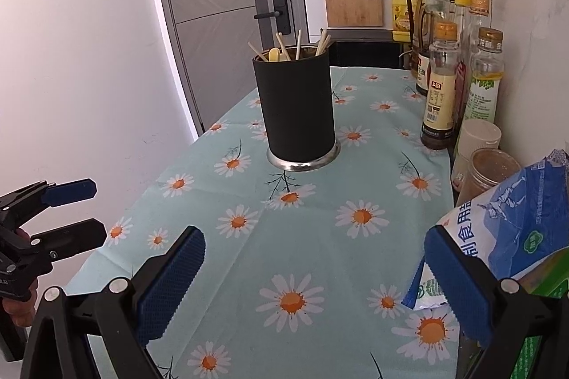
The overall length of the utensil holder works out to 19.4 centimetres.
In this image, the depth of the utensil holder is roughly 34.8 centimetres.
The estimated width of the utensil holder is 10.2 centimetres.
